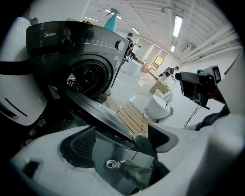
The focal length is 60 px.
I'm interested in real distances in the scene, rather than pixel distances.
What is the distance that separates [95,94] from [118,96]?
37.02 inches

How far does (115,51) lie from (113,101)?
779mm

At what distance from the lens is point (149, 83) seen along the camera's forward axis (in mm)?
3110

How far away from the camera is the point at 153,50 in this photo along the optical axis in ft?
13.13

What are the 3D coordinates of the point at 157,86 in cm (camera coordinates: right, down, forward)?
(147.7, -40.8, 220.1)

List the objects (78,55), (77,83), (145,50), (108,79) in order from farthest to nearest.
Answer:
(145,50), (77,83), (108,79), (78,55)

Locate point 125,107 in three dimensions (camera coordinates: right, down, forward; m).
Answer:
(0.055, 0.228, 1.183)

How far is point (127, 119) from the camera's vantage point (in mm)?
1005

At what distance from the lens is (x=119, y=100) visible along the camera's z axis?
57.12 inches

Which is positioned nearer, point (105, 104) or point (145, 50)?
point (105, 104)

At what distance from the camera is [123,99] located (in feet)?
4.99

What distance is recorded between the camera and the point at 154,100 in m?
1.33

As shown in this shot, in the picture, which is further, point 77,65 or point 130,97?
point 130,97

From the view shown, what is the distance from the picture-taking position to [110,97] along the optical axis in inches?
39.87

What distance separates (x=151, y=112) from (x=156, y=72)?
462.3 cm

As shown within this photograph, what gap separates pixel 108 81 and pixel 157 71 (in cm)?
549.3

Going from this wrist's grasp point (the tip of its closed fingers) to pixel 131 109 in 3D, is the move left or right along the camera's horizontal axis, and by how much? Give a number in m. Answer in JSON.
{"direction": "right", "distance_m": 0.194}

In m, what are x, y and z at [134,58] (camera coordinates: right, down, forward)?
(0.933, -2.851, 3.788)

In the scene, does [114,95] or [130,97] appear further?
[130,97]

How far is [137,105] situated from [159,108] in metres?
0.57

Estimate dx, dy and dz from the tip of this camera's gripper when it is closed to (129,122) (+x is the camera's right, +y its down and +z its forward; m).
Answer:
(0.114, 0.414, 0.861)

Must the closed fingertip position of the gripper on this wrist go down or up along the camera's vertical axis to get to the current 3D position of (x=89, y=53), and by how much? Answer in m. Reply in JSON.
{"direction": "up", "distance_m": 0.275}

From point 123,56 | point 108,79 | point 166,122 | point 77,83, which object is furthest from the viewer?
point 166,122

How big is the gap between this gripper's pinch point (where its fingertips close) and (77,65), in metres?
0.35

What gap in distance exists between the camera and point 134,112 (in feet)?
4.06

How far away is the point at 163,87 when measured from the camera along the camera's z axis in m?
2.05

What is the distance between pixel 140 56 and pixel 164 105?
5248mm
